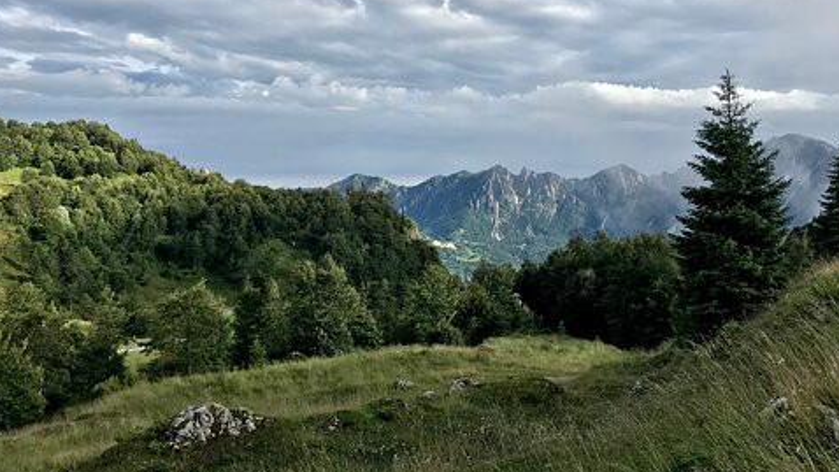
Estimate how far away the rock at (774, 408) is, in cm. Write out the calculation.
Opposite edges: (761, 413), (791, 405)
Physical span ~ 24.5 cm
Apparent span = sqrt((791 - 761)**2 + (413 - 405)**2) = 31 px
Focal length ~ 650 px
Distance = focal length * physical span / apparent span = 650 * 24.5 / 31 = 513.7 cm
